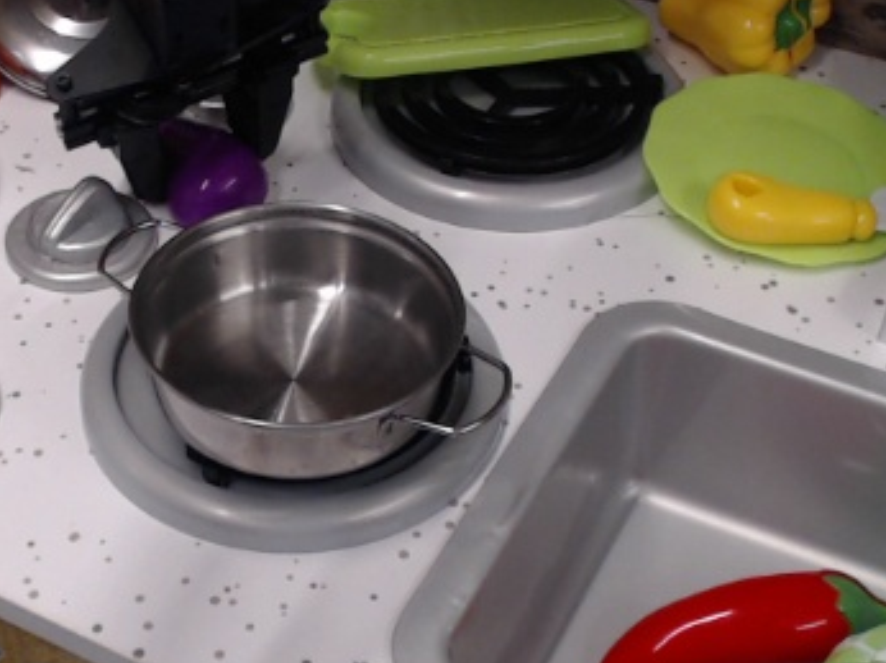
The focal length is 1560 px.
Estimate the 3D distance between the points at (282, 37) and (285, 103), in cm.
2.5
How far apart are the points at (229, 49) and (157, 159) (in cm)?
4.9
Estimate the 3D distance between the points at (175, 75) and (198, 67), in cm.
0.8
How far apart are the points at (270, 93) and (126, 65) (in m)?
0.055
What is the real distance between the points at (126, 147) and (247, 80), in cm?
5.2
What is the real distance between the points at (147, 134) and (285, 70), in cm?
5.4
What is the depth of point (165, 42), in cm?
50.6
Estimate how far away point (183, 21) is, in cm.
50.0
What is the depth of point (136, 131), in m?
0.529
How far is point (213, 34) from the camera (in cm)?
51.3
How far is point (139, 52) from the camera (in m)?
0.523
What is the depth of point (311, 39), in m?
0.550
